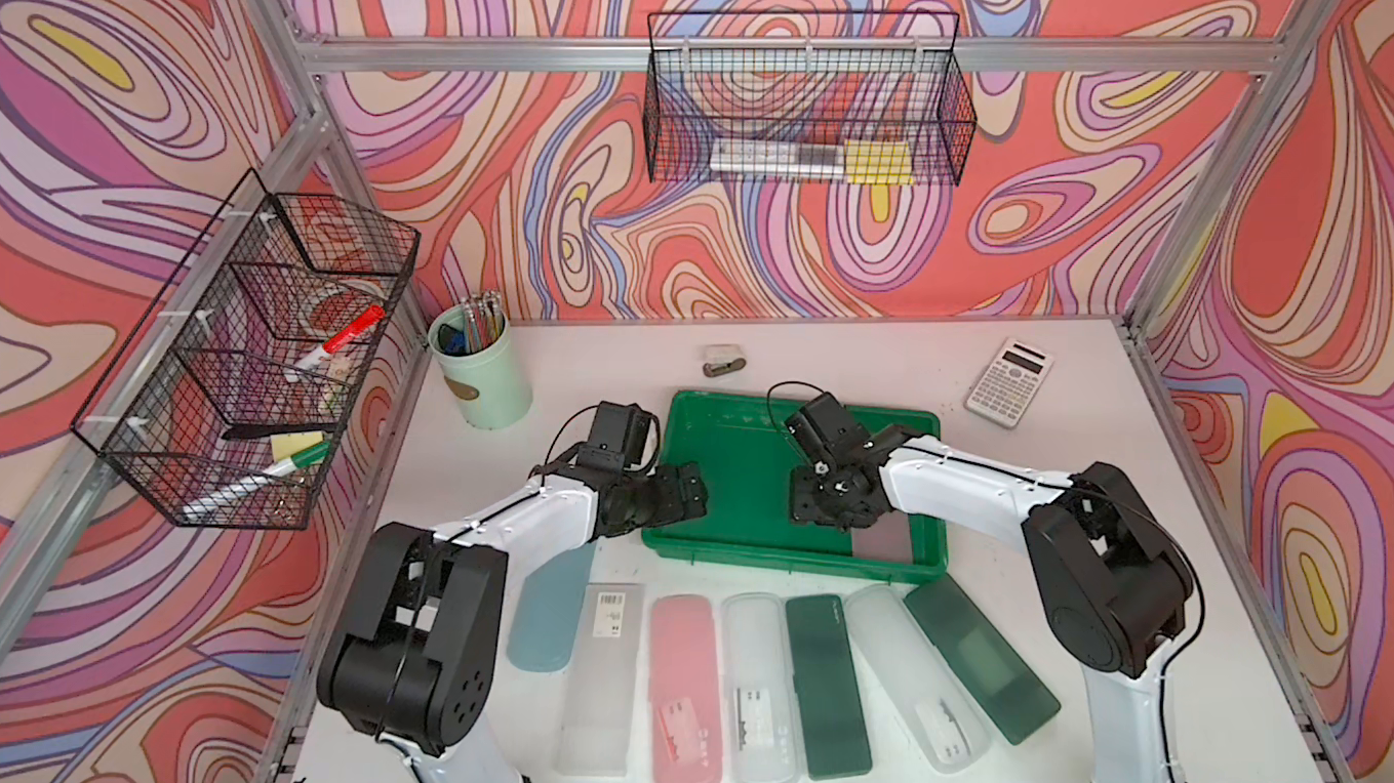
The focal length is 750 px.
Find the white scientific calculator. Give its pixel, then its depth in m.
(1012, 376), 1.141 m
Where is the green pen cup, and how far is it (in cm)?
(475, 351), 100.4 cm
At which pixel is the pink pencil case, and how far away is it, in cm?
(686, 629), 90.6 cm
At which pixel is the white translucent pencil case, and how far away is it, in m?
(762, 744), 0.811 m
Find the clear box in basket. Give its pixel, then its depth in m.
(819, 159), 0.834 m
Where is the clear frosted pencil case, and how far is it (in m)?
(597, 731), 0.835 m
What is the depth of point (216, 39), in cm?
79.9
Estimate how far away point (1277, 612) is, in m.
0.960
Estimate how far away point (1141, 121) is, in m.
1.012
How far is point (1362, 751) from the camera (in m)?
0.838
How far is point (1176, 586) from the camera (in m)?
0.546
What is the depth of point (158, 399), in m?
0.665
